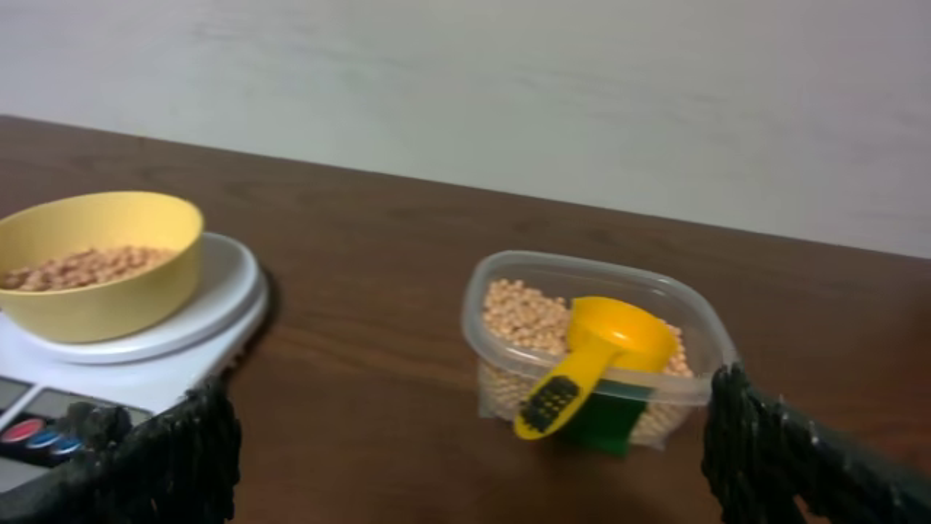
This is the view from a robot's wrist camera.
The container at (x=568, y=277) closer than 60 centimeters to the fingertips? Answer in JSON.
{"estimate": true}

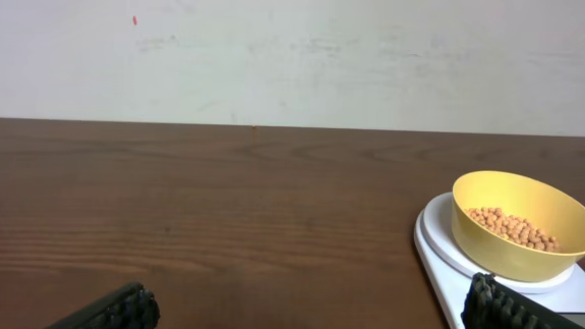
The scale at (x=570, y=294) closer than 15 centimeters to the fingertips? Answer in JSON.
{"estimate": false}

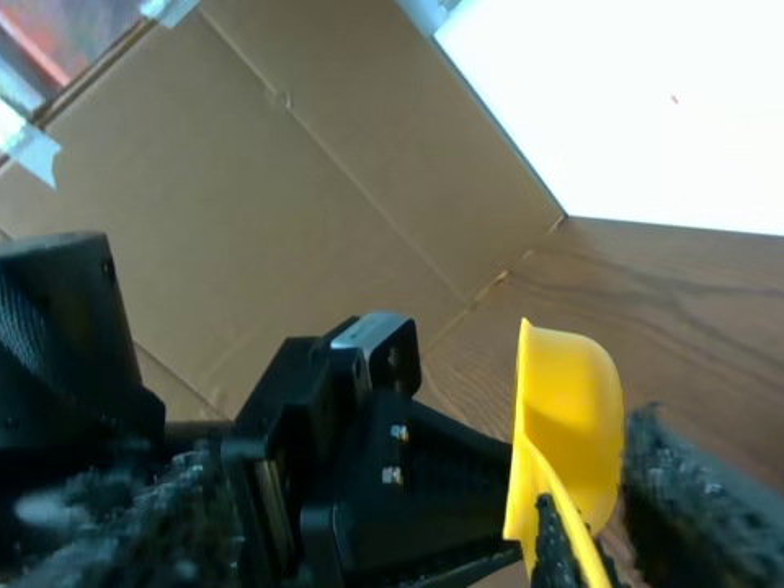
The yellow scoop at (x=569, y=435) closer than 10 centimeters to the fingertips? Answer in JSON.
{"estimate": true}

